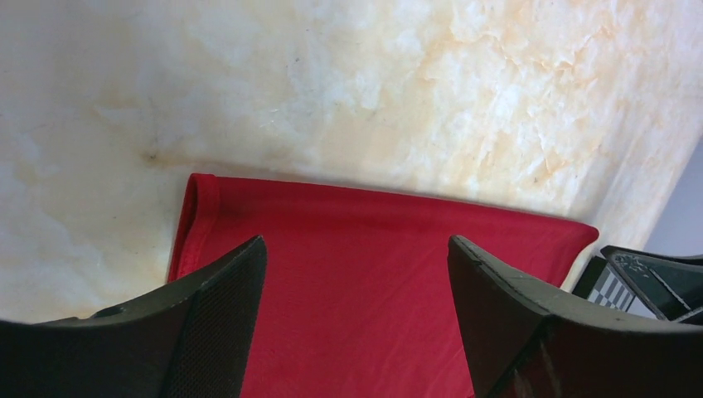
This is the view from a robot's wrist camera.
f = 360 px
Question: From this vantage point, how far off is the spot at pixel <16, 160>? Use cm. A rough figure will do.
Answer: 11 centimeters.

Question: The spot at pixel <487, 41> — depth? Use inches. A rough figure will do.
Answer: 9 inches.

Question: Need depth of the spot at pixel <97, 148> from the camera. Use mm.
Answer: 125 millimeters.

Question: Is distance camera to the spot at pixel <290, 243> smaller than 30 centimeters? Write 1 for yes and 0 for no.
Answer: 1

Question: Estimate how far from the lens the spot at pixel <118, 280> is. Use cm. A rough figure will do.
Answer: 15 centimeters.

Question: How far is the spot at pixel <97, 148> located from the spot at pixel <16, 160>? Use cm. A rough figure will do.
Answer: 2 centimeters.

